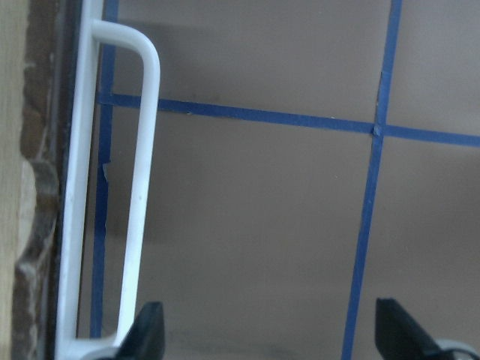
Distance, please: fingertips to the white handle at column 95, row 30. Answer in inches. Answer in a sentence.

The gap from the gripper tips to the white handle at column 95, row 30 is around 6in.

